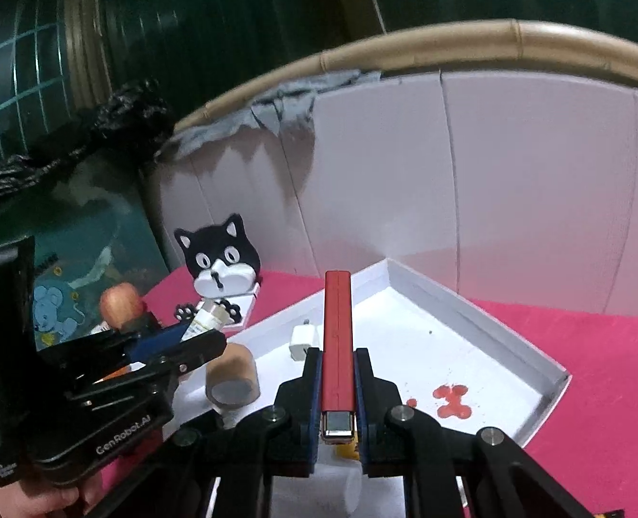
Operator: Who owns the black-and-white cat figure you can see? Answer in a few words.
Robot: Can't tell from the photo.
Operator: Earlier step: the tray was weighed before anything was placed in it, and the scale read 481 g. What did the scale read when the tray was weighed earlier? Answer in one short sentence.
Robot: The scale read 481 g.
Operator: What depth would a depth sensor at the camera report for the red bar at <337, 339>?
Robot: 0.110 m.
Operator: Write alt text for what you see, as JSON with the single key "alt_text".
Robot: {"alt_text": "A robot gripper holds a red object with a metal end above a white tray on a pink cloth, with a roll of tape and a black-and-white cat figure nearby."}
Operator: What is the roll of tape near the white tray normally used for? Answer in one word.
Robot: Sticking
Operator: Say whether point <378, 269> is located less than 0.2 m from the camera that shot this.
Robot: No.
